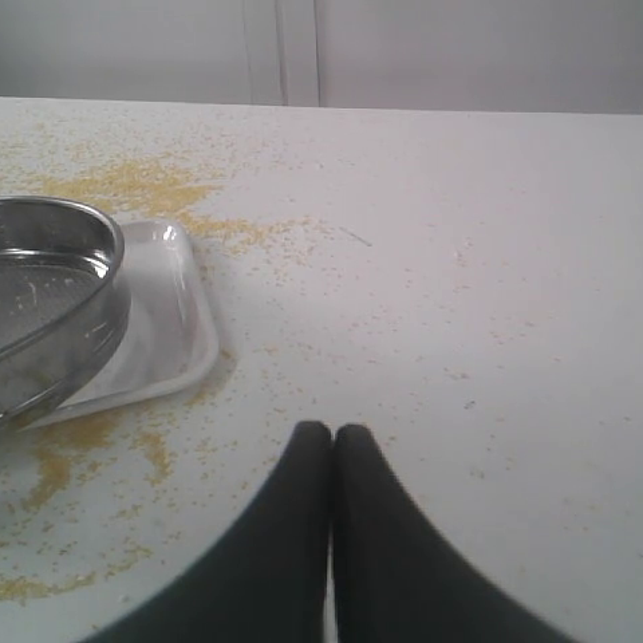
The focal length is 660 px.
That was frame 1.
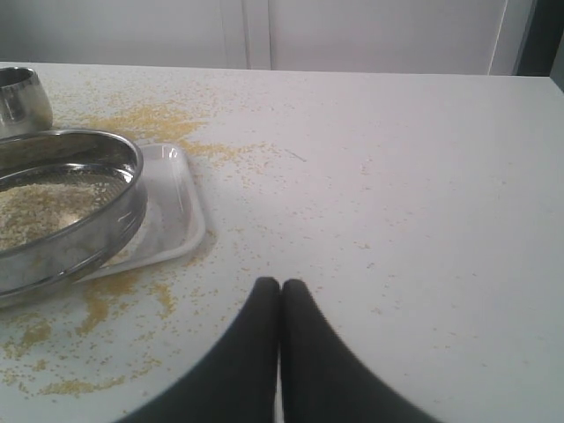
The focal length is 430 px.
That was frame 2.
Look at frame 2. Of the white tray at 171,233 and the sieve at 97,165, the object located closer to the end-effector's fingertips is the white tray.
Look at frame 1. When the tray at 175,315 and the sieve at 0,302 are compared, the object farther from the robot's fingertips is the sieve.
